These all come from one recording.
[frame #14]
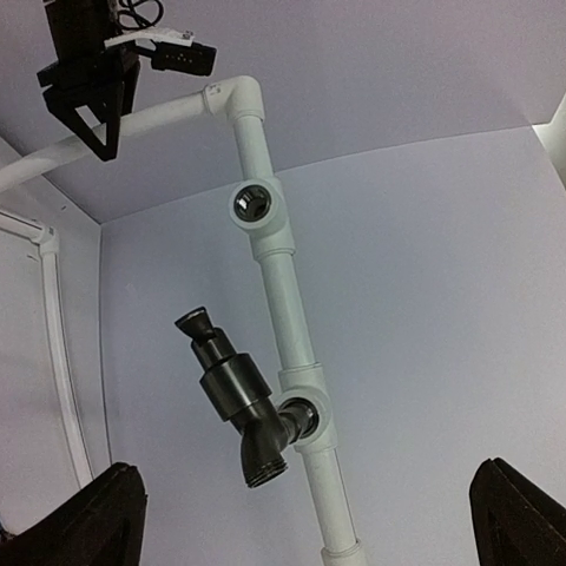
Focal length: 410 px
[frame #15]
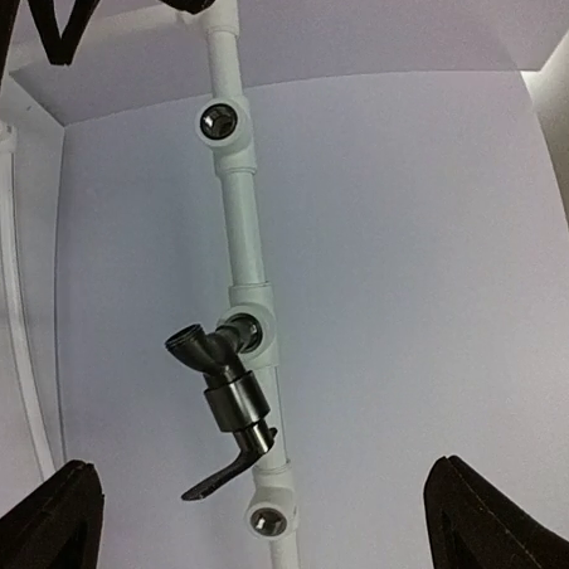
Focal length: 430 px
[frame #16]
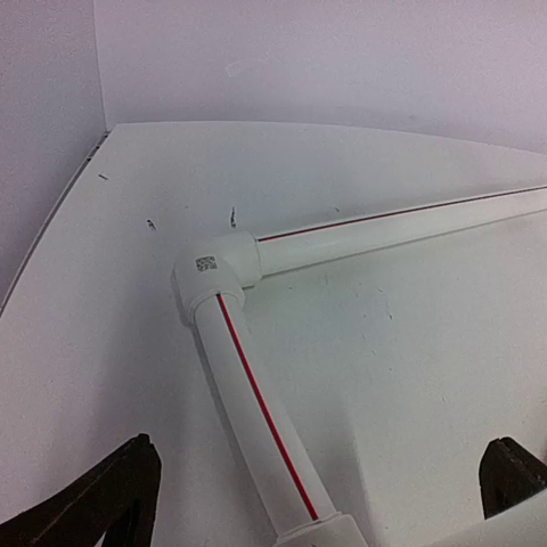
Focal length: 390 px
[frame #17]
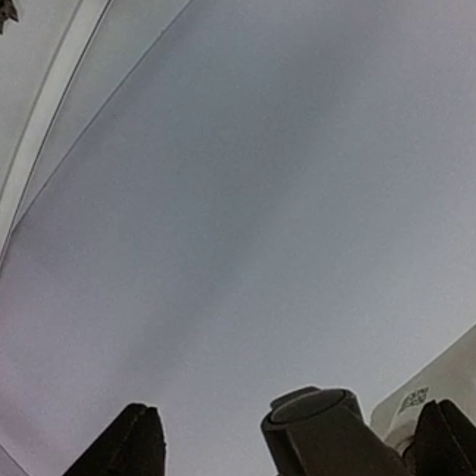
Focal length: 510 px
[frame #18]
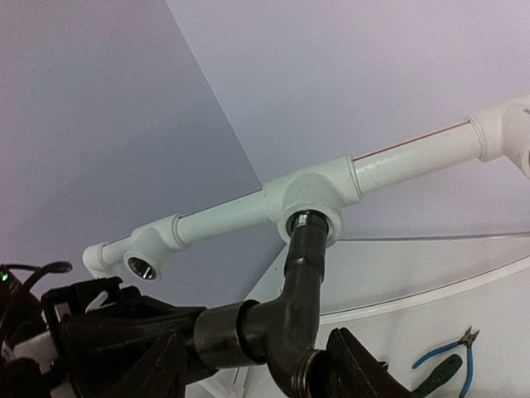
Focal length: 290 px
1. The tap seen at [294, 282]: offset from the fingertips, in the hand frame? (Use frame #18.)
Move 0.6in to the right, 0.1in up and 1.2in forward.
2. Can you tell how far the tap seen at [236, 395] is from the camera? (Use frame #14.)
Approximately 7.2in.
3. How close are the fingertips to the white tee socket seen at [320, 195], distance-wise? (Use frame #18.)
3.9in in a straight line.
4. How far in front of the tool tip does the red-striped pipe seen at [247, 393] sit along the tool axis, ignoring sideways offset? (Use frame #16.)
Approximately 2.3in.
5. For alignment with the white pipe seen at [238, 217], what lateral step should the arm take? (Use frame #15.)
Estimate: 0.7in to the left.
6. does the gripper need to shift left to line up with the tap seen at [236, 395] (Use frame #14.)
Yes.
